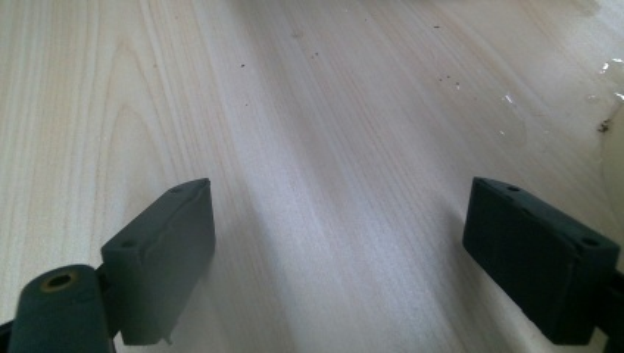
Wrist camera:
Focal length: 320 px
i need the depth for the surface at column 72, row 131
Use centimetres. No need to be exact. Roughly 12 centimetres
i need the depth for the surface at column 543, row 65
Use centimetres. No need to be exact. Roughly 14 centimetres
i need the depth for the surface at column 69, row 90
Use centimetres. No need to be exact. Roughly 14 centimetres
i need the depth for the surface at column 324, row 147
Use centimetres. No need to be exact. Roughly 12 centimetres
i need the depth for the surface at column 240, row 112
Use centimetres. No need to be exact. Roughly 13 centimetres
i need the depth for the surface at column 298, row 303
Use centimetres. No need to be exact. Roughly 9 centimetres
